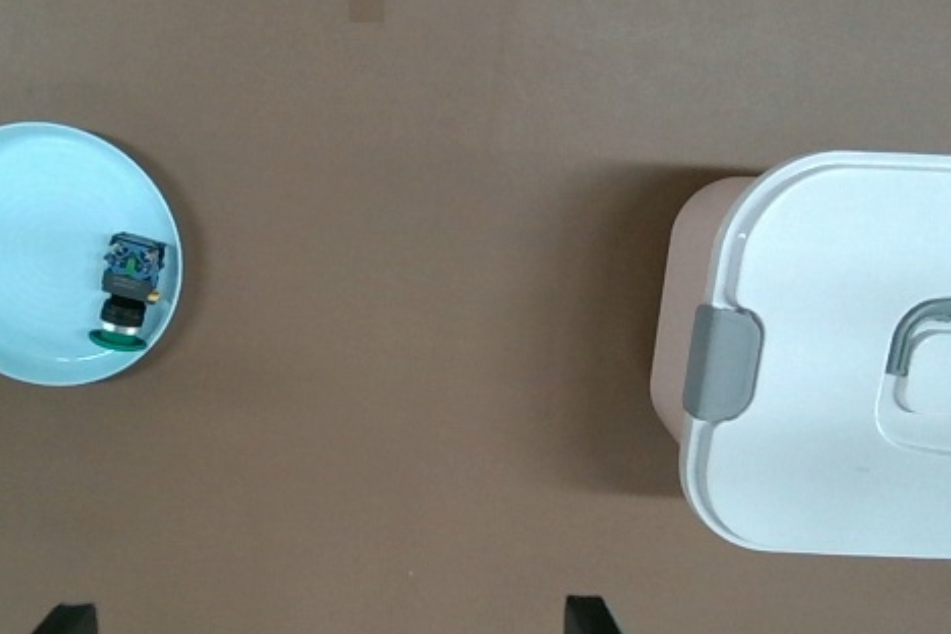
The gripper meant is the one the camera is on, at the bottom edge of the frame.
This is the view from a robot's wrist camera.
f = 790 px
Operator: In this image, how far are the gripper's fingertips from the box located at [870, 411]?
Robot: Something like 40.2 cm.
